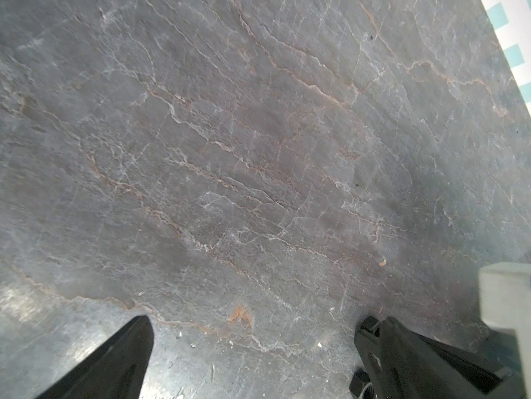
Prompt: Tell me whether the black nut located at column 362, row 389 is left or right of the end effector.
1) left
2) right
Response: 2) right

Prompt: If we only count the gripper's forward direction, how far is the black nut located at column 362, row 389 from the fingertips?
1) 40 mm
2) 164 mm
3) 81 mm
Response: 1) 40 mm

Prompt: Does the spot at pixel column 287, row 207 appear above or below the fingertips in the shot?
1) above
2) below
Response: 1) above

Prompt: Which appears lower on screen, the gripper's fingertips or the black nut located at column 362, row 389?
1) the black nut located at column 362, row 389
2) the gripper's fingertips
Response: 1) the black nut located at column 362, row 389

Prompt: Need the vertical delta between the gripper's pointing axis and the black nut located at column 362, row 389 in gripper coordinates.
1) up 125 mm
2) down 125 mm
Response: 2) down 125 mm

